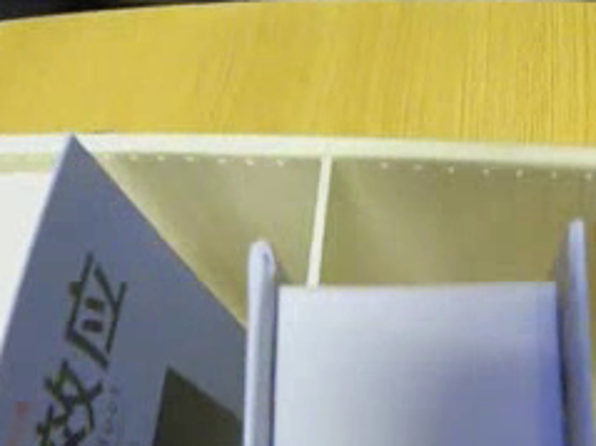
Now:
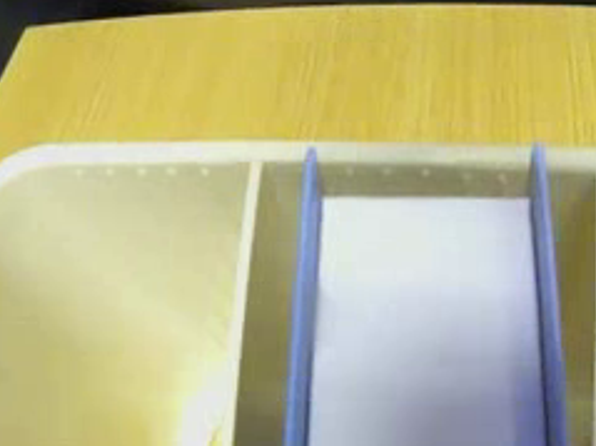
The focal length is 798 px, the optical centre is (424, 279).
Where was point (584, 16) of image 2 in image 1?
[490, 7]
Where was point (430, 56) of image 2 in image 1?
[338, 48]
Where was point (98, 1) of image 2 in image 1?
out of view
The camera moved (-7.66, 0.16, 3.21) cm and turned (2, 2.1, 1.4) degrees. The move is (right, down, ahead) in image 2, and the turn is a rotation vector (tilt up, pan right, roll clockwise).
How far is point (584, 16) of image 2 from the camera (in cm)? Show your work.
In image 1: (490, 7)
Lens distortion: too large to triangulate
Depth ≈ 45.1 cm
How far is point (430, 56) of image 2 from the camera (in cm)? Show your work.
In image 1: (338, 48)
Lens distortion: too large to triangulate
Depth ≈ 44.0 cm
